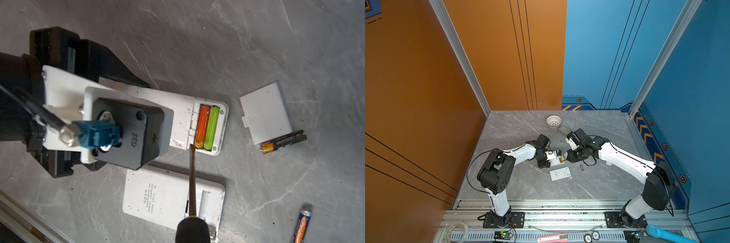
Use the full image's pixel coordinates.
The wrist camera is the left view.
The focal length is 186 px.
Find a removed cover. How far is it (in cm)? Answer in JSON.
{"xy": [266, 113], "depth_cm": 19.1}
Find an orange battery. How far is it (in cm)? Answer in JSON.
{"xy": [201, 127], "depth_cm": 19.8}
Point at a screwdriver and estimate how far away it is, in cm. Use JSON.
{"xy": [193, 236], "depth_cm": 8.6}
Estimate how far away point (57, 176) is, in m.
0.145
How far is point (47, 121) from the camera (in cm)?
7.7
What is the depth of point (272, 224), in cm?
20.2
